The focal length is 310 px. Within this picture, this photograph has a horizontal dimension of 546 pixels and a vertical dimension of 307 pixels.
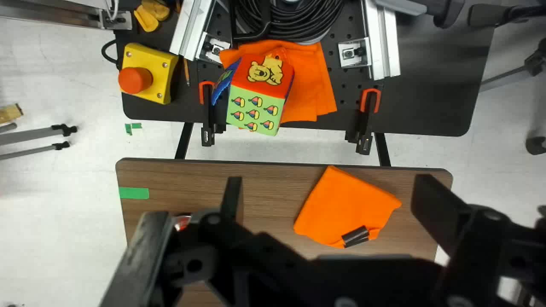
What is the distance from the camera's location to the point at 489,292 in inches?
2.86

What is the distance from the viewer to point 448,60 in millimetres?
491

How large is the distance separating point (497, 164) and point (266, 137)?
3.022ft

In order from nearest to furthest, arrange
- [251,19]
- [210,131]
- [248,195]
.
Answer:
[251,19], [210,131], [248,195]

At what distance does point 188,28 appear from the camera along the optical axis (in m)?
0.464

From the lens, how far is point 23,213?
58.86 inches

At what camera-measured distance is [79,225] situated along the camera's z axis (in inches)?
58.84

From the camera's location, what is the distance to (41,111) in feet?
4.305

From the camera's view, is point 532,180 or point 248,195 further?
point 532,180

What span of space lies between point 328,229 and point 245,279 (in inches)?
20.59

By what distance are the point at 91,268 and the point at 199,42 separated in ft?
5.142

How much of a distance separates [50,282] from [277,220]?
5.389ft

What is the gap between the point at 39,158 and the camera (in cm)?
138.8

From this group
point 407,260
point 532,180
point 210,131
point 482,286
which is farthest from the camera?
point 532,180

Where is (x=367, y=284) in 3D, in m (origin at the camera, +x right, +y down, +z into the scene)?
(0.025, 0.035, 0.085)

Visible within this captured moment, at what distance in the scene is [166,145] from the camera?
1.315 meters

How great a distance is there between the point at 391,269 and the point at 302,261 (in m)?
0.027

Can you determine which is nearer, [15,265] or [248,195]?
[248,195]

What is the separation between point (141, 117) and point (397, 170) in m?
0.465

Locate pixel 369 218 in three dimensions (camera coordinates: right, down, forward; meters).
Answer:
(0.179, 0.119, 0.586)

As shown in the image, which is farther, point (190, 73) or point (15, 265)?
point (15, 265)

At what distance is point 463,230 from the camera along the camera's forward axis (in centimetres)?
10.1

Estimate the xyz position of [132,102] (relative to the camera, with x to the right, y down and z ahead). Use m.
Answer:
(-0.248, -0.091, 0.550)
